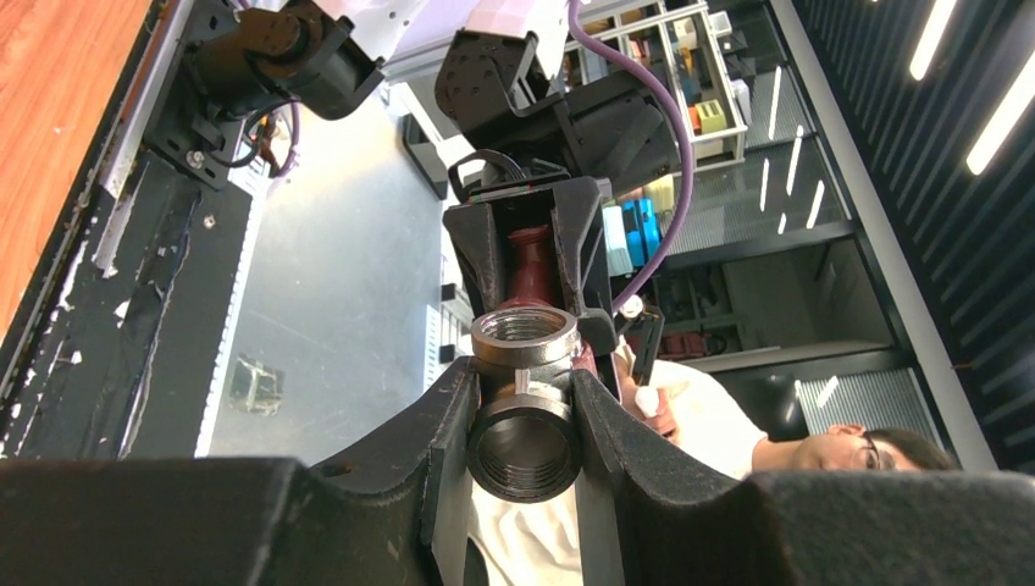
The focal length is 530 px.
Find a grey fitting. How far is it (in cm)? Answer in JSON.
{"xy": [522, 442], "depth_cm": 11.2}
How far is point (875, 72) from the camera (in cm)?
366.5
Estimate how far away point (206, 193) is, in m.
0.440
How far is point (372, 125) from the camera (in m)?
0.751
